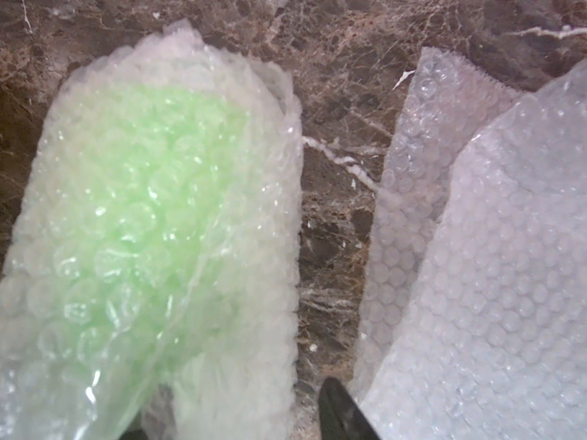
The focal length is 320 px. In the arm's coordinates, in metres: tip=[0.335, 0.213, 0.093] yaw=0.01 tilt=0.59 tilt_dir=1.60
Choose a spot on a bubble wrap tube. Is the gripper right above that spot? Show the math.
Bubble wrap tube: pixel (537, 394)
Going straight down, the gripper lands at: (250, 340)
Gap right in the picture ~ 0.143 m
Gap up in the picture ~ -0.023 m
Picture right, in the arm's axes = (cos(yaw), sin(yaw)) = (cos(0.01), sin(0.01)) = (1.000, 0.010)
Picture up, in the arm's axes = (-sin(yaw), cos(yaw)) = (-0.010, 1.000)
Move = gap right * picture right + gap up * picture up = 0.143 * (1.000, 0.010) + (-0.023) * (-0.010, 1.000) = (0.143, -0.022) m
Target = tip + move = (0.335, 0.213) + (0.143, -0.022) = (0.478, 0.191) m
Length of the move = sqrt(0.143**2 + (-0.022)**2) = 0.145 m
Lined up (within 0.02 m)? 0.145 >= 0.02, so no
